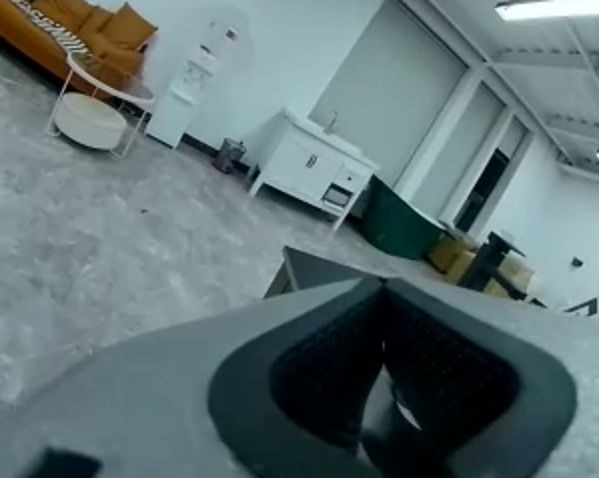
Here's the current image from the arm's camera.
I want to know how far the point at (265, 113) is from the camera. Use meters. Close to 2.910 meters.
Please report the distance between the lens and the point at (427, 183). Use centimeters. Approximately 396.5 centimeters.
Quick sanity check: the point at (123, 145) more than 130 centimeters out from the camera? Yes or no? yes
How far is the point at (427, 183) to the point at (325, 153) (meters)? Roughly 1.984 meters.
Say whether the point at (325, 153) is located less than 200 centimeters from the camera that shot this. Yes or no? no
